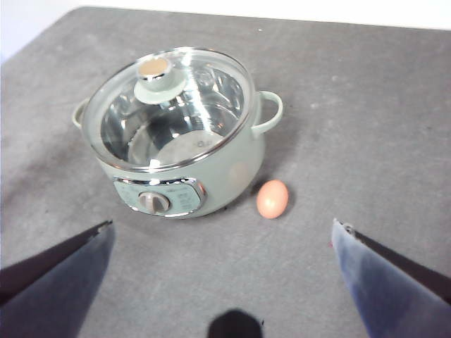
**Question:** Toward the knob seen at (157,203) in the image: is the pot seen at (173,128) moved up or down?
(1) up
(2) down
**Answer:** 2

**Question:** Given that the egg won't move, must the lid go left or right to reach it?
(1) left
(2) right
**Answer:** 2

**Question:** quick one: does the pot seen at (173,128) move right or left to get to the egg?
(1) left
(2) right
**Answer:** 2

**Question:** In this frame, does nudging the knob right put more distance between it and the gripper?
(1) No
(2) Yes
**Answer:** 1

